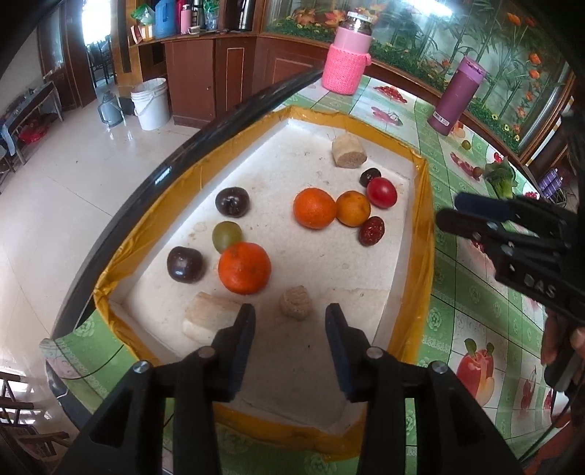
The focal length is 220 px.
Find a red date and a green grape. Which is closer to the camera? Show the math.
Red date: pixel (371, 231), depth ≈ 17.9 cm
Green grape: pixel (227, 235), depth ≈ 15.6 cm
Compare the depths: 15.6 < 17.9
Closer: green grape
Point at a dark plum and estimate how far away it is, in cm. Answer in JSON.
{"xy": [185, 264], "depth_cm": 13.9}
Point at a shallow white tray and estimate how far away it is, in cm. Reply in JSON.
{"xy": [424, 234], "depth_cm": 16.2}
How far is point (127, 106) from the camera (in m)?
1.356
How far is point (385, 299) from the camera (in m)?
0.170
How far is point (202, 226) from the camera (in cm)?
17.6
